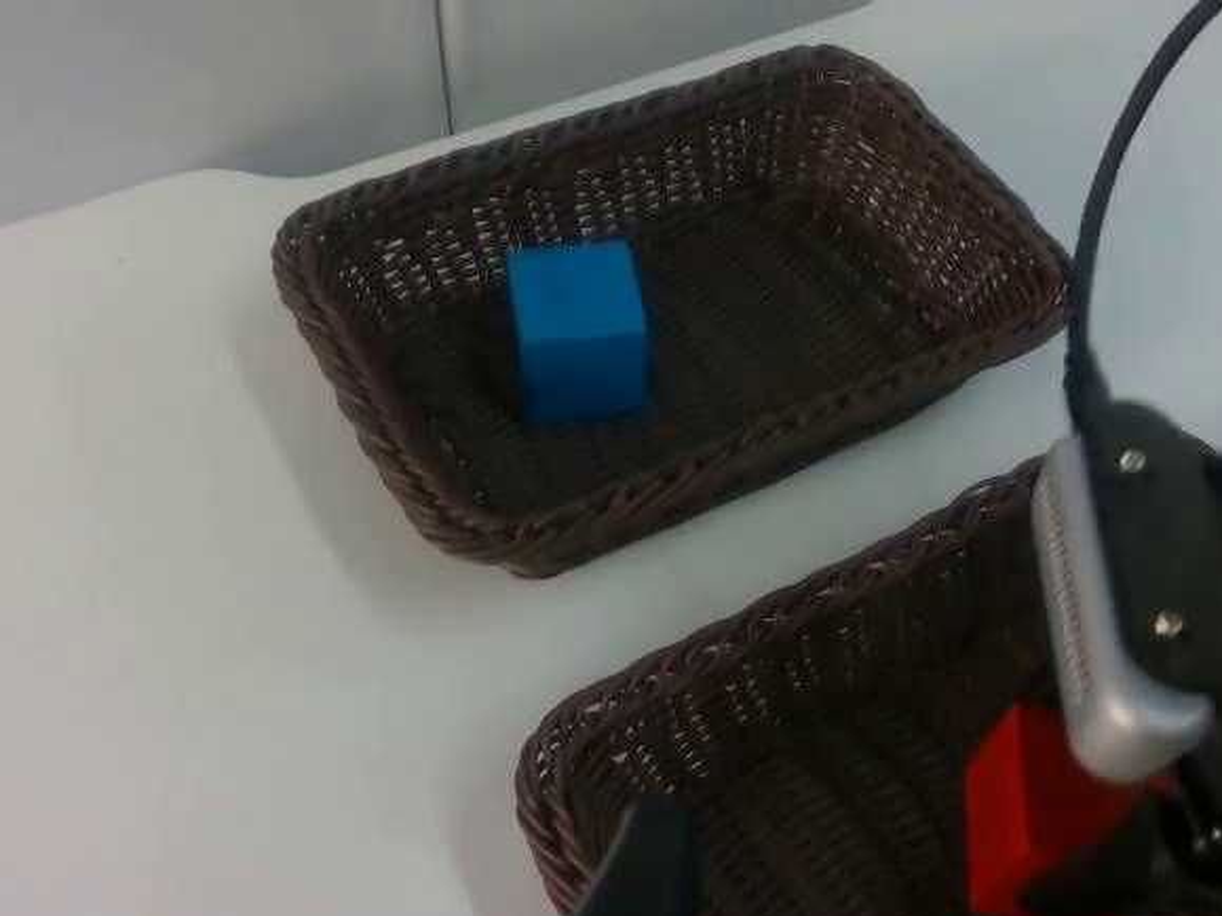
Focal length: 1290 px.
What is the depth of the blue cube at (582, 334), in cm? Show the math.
Physical size ≈ 6.9 cm
Edge pixels: (569, 245), (594, 416)
Apparent size = √((594 - 569)² + (416 - 245)²) = 173 px
Depth = focal length × physical size / apparent size = 1290 × 6.9 / 173 = 51.5 cm
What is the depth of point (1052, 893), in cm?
36.6
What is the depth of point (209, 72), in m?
0.59
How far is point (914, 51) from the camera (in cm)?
72.9
